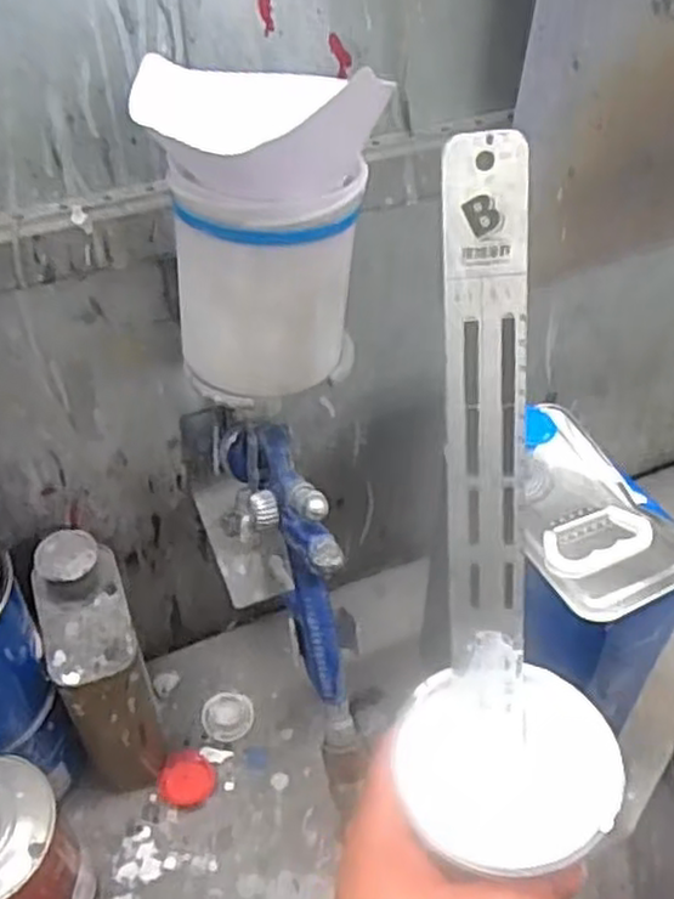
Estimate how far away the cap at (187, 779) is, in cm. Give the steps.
Opposite edges: (157, 781), (216, 780)
True span: about 4.8 cm
Span in pixels = sqrt((216 - 157)^2 + (781 - 780)^2) = 59 px
Focal length: about 850 px
Distance from the camera = focal length * true span / span in pixels = 850 * 4.8 / 59 = 69.2 cm
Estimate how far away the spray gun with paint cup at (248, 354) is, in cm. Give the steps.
Opposite edges: (370, 69), (330, 753)
True span: about 35.2 cm
Span in pixels = sqrt((370 - 330)^2 + (753 - 69)^2) = 685 px
Distance from the camera = focal length * true span / span in pixels = 850 * 35.2 / 685 = 43.7 cm
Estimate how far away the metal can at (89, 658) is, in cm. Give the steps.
Opposite edges: (58, 530), (133, 790)
True span: about 20.9 cm
Span in pixels = sqrt((133 - 58)^2 + (790 - 530)^2) = 271 px
Distance from the camera = focal length * true span / span in pixels = 850 * 20.9 / 271 = 65.6 cm
